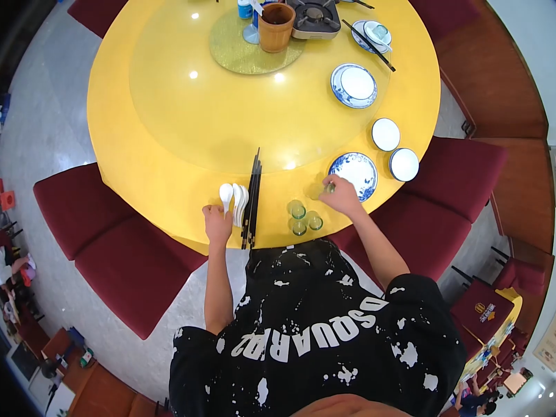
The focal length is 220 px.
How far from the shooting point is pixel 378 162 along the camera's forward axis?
2.201 ft

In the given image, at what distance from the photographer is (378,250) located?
0.45 m

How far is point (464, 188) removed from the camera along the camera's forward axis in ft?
1.85

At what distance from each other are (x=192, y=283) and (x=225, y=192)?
1.32 metres

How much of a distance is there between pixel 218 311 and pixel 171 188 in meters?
0.42

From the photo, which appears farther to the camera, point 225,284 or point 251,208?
point 251,208

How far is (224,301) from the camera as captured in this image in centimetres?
47.9

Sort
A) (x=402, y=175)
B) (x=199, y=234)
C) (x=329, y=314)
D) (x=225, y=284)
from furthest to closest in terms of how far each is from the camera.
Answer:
(x=199, y=234), (x=402, y=175), (x=225, y=284), (x=329, y=314)

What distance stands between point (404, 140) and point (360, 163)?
21.2 cm

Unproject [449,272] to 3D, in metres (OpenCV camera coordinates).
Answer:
(1.842, 0.709, 1.699)

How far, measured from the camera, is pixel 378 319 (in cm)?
24.3

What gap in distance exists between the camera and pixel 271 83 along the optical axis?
59.9 cm

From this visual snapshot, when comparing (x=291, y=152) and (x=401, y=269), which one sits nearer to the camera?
(x=401, y=269)

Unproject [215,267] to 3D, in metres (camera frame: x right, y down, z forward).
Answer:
(-0.165, 0.152, 0.529)

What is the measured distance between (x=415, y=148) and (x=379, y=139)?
18.1cm

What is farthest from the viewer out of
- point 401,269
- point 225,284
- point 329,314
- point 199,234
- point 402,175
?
point 199,234

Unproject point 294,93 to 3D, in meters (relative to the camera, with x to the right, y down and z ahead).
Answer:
(0.046, -0.362, 0.607)

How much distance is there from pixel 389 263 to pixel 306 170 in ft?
1.23

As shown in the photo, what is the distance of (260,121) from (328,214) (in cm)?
37.1

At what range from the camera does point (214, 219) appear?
0.58m

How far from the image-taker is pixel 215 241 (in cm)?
56.5

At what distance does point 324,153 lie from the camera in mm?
648

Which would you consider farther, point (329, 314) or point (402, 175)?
point (402, 175)
